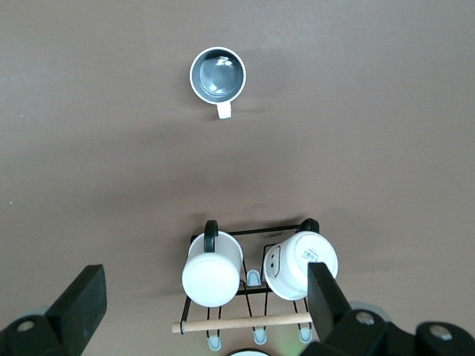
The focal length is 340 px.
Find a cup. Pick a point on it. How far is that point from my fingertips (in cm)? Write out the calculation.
Where the fingertips would meet: at (206, 269), depth: about 16.4 cm
Cup: at (218, 74), depth: about 56.0 cm
Forward = object depth - fingertip depth = 56.0 - 16.4 = 39.6 cm
Right of the fingertips: about -0.7 cm
Down from the fingertips: about -17.4 cm
Straight-line distance = sqrt(forward^2 + right^2 + down^2) = sqrt(39.6^2 + (-0.7)^2 + (-17.4)^2) = 43.3 cm
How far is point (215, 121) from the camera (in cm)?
61.0
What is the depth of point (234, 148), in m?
0.62
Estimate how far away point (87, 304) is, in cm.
13.2
